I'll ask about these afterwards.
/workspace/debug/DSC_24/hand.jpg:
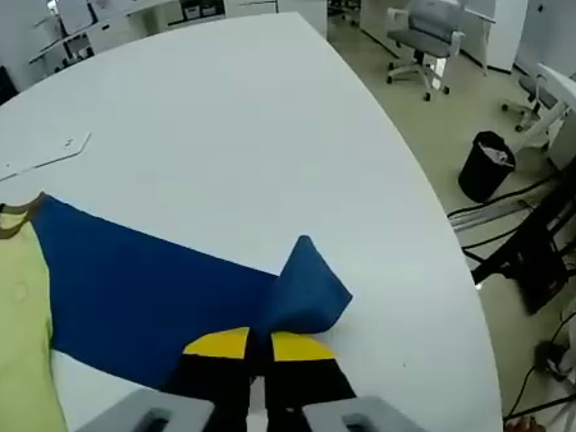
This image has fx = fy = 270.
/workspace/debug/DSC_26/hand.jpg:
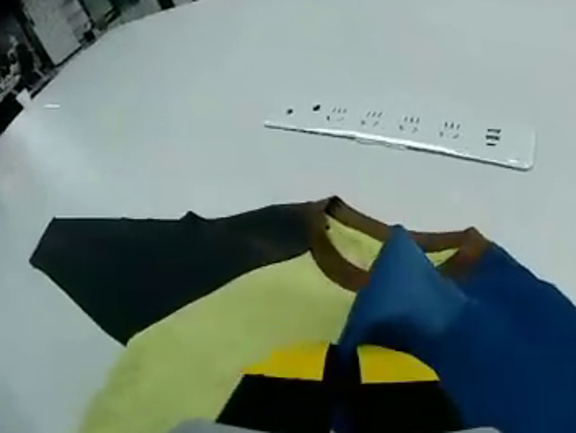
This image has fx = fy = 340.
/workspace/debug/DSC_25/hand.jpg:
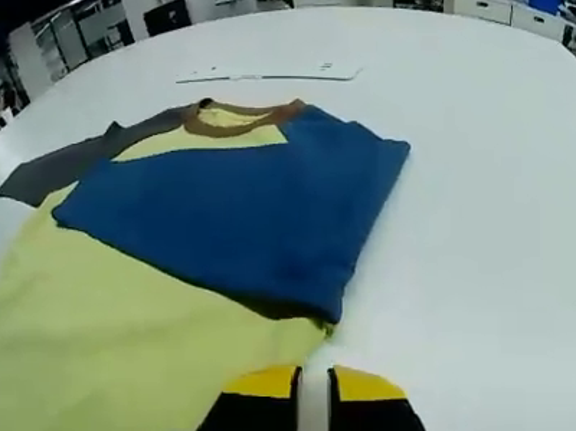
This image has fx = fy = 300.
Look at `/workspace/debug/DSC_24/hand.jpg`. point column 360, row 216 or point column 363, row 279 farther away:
point column 360, row 216
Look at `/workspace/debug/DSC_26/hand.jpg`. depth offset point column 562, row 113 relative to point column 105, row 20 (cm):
-459.7
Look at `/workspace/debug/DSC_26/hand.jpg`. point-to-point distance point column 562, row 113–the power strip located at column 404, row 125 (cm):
17.2
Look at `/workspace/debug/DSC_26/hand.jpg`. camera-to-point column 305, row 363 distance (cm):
9.3
